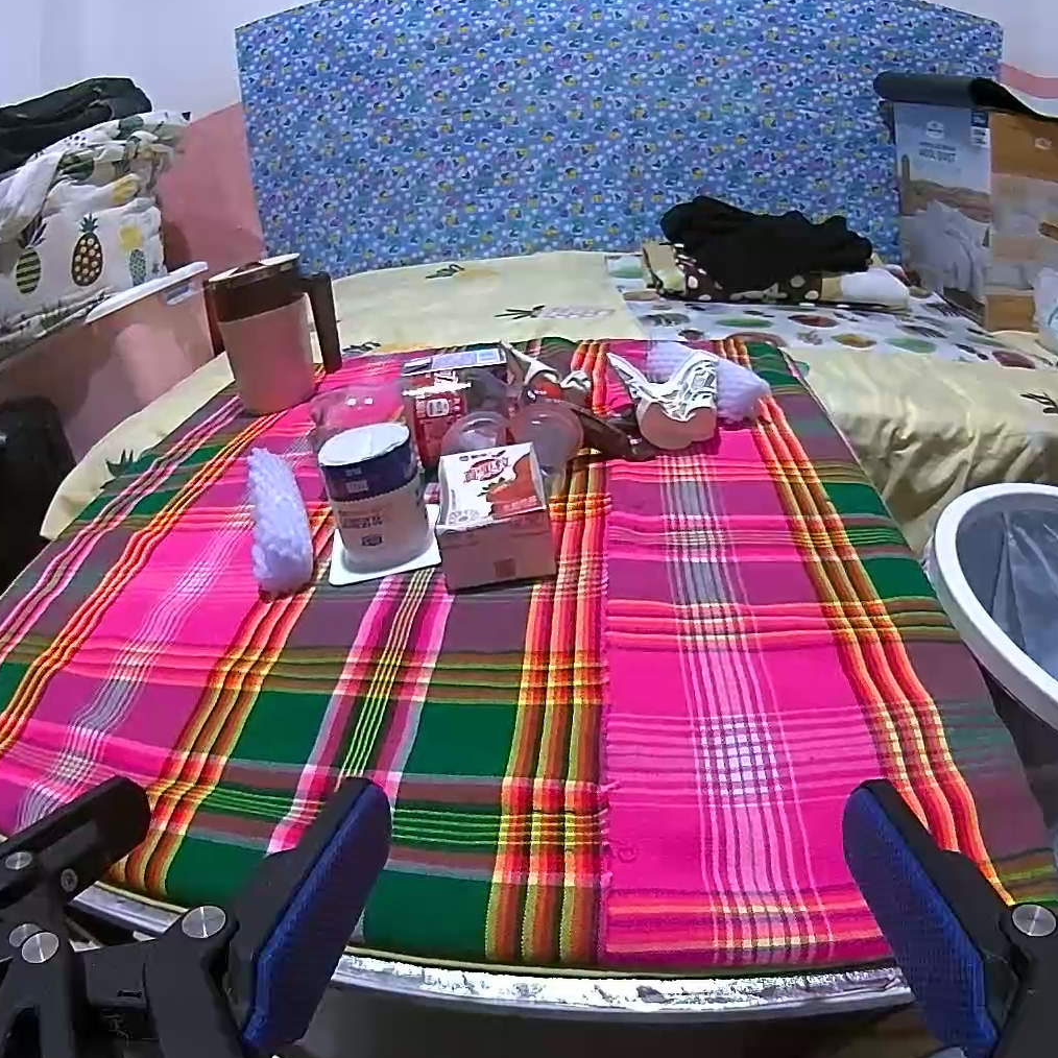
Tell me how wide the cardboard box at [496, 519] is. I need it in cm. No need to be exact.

5 cm

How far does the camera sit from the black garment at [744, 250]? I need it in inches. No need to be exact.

41 in

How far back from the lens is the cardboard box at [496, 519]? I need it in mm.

269 mm

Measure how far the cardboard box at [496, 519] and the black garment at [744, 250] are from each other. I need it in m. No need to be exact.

1.07 m

